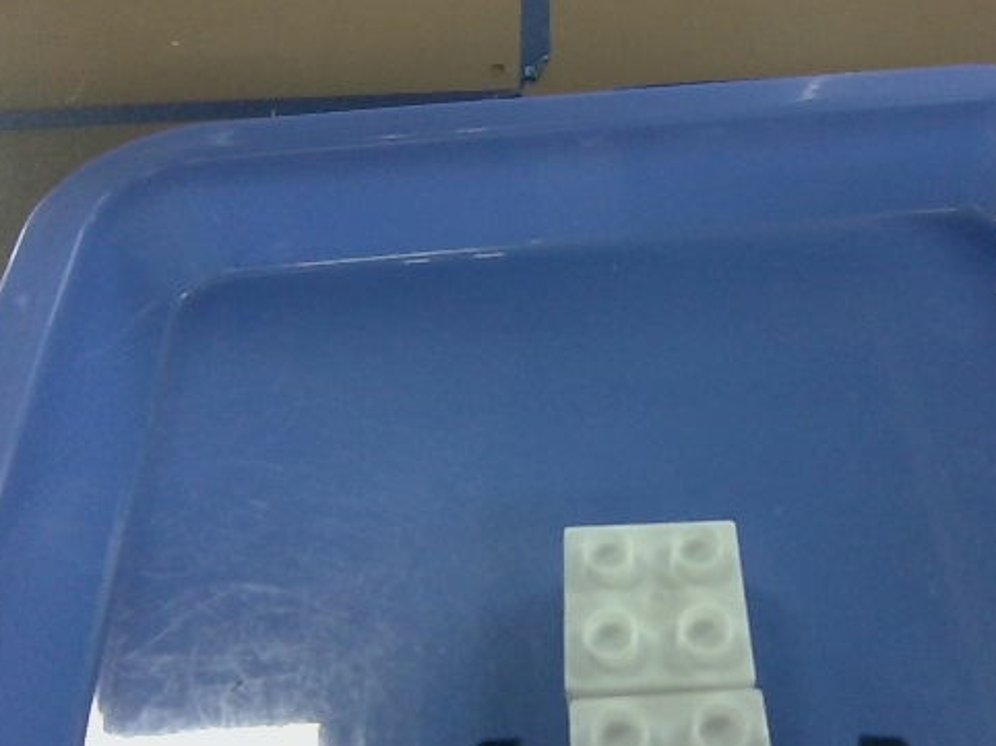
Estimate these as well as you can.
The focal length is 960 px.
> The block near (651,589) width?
3.1 cm
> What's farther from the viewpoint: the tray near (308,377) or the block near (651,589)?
The tray
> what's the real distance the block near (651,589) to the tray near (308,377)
10.7 cm
